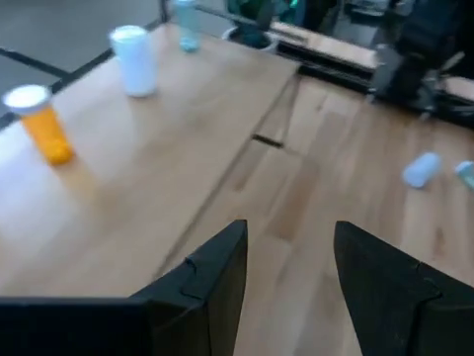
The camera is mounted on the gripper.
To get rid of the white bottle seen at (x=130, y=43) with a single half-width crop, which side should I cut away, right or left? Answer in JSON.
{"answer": "left"}
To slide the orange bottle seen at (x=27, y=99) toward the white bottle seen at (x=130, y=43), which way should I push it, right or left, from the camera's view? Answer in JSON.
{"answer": "right"}
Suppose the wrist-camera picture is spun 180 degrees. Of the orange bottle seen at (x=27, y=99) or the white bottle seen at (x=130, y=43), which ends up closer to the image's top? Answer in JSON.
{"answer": "the orange bottle"}
